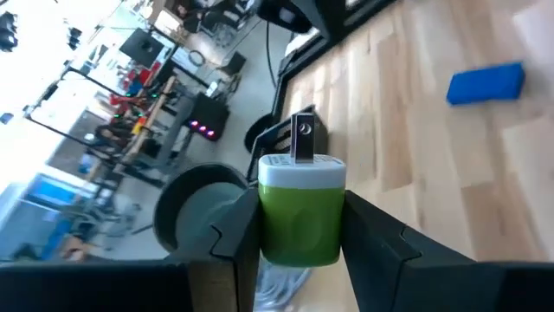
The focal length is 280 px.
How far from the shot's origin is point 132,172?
3.168m

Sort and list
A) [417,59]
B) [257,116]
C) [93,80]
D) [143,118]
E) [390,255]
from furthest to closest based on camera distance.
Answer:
[93,80], [143,118], [257,116], [417,59], [390,255]

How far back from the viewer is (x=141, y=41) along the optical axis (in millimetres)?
3779

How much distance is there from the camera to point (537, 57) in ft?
0.878

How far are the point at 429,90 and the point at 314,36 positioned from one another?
0.382m

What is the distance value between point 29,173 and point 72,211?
2.065ft

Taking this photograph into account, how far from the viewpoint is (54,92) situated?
340.8 centimetres

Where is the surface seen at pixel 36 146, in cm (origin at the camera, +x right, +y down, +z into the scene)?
(-288.3, -13.7, 330.5)

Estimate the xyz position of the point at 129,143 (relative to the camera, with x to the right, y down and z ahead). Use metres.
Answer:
(-1.705, -0.171, 3.187)

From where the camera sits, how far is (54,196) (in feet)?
10.866

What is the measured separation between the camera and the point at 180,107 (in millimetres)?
3707

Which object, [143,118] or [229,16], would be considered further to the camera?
[229,16]

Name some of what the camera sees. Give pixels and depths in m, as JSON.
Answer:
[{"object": "green-and-white plug block", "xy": [301, 208], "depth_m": 0.085}, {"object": "metal prongs", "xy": [302, 138], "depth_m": 0.092}]

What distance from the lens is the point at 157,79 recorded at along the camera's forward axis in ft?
12.344

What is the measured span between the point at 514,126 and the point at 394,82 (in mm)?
176

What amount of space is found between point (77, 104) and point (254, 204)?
4.320 metres

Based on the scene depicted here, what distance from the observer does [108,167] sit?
3545 mm

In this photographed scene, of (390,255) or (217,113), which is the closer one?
(390,255)
